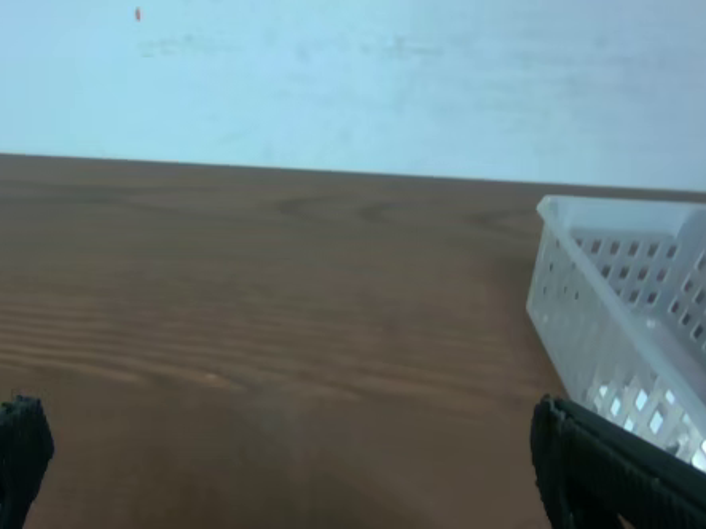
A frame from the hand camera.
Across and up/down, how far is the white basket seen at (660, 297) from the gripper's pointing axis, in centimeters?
Move the gripper 28.3 cm to the right and 13.4 cm down.
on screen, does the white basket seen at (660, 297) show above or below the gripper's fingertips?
The white basket seen at (660, 297) appears above the gripper's fingertips in the image.
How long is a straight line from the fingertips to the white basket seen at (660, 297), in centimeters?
It's 40.5 cm.
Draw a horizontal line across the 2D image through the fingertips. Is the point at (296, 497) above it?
No.
